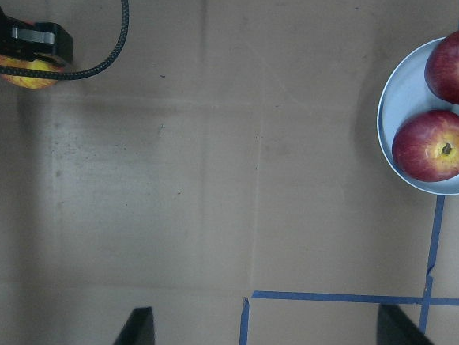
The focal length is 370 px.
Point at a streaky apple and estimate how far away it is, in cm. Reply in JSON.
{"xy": [434, 144], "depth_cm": 38.2}
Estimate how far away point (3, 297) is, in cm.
47.2
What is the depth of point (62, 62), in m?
0.38
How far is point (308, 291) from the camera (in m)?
0.48
